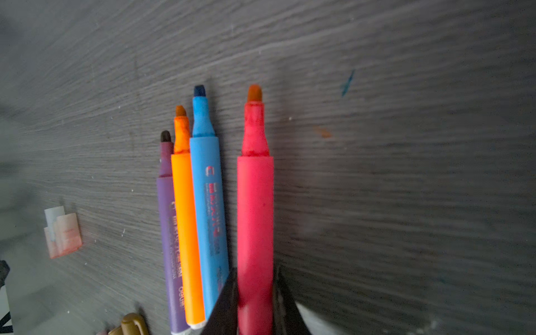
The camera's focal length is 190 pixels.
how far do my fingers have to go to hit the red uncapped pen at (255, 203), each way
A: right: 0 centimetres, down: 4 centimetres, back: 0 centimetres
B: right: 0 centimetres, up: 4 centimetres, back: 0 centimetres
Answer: B
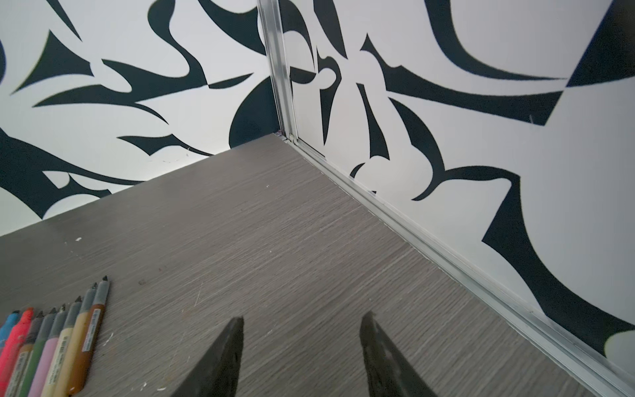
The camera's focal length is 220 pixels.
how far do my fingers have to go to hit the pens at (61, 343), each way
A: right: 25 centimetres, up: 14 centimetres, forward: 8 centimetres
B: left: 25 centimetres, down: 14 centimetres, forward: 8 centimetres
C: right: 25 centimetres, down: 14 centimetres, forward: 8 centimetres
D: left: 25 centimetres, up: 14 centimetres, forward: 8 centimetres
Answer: B
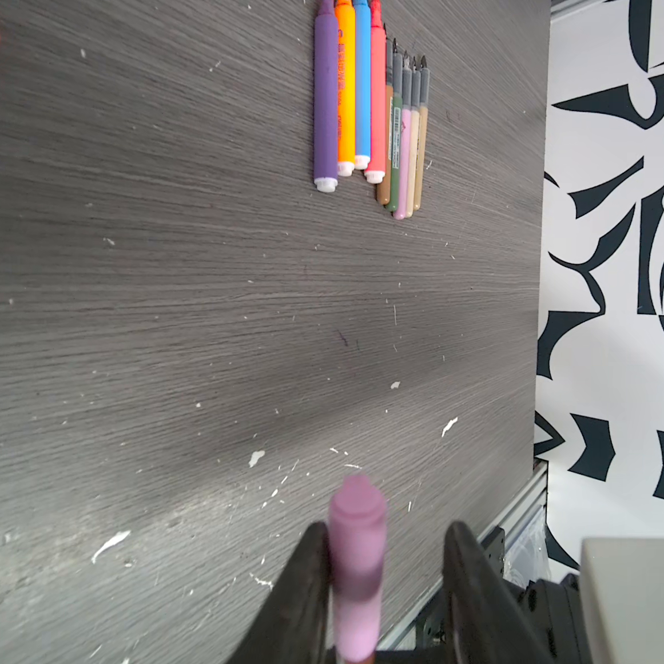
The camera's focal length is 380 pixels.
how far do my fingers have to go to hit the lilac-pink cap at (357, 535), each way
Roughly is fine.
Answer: left: 0 centimetres, up: 2 centimetres, back: 1 centimetre
